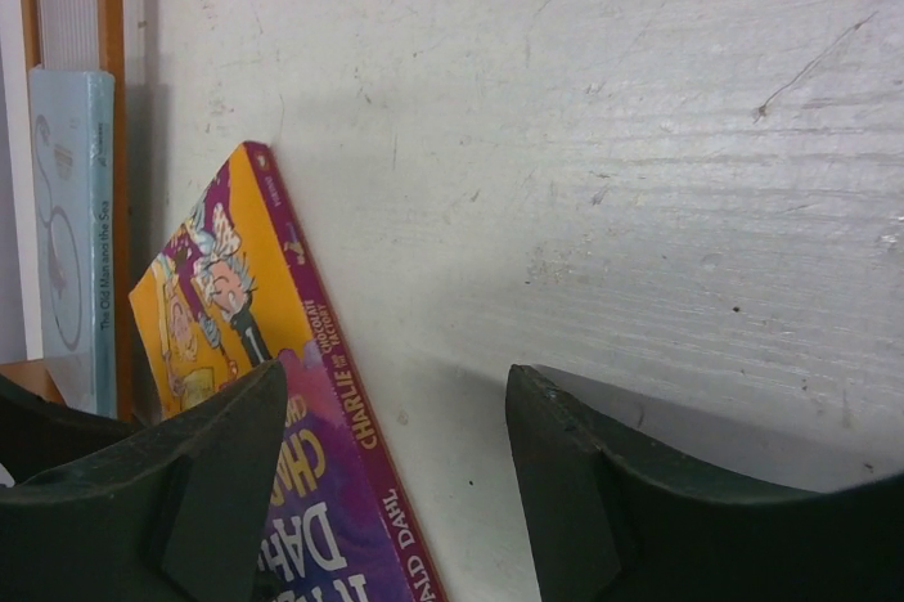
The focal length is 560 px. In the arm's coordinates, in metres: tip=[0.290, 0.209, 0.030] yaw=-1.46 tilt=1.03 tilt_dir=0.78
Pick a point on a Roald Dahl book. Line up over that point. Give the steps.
Roald Dahl book: pixel (232, 309)
Where the gripper would land: (459, 360)
Offset right in the image ≈ -0.112 m
Offset up in the image ≈ 0.006 m
Image right, in the arm's axes = (cos(yaw), sin(yaw)) = (cos(-1.46), sin(-1.46)) = (0.111, -0.994)
Image up, in the arm's axes = (-sin(yaw), cos(yaw)) = (0.994, 0.111)
Move = offset right · image right + offset up · image up = -0.112 · (0.111, -0.994) + 0.006 · (0.994, 0.111) = (-0.006, 0.112) m
Target = tip + move = (0.290, 0.209) + (-0.006, 0.112) = (0.284, 0.321) m
Length of the move = √((-0.006)² + 0.112²) = 0.112 m
Lined up already (within 0.02 m)? 0.112 ≥ 0.02, so no
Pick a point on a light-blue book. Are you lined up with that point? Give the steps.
Light-blue book: pixel (68, 93)
Where the gripper would land: (459, 360)
Offset right in the image ≈ -0.245 m
Offset up in the image ≈ 0.114 m
Image right, in the arm's axes = (cos(yaw), sin(yaw)) = (cos(-1.46), sin(-1.46)) = (0.111, -0.994)
Image up, in the arm's axes = (-sin(yaw), cos(yaw)) = (0.994, 0.111)
Move = offset right · image right + offset up · image up = -0.245 · (0.111, -0.994) + 0.114 · (0.994, 0.111) = (0.086, 0.256) m
Target = tip + move = (0.290, 0.209) + (0.086, 0.256) = (0.376, 0.465) m
Length of the move = √(0.086² + 0.256²) = 0.270 m
Lined up (within 0.02 m)? 0.270 ≥ 0.02, so no
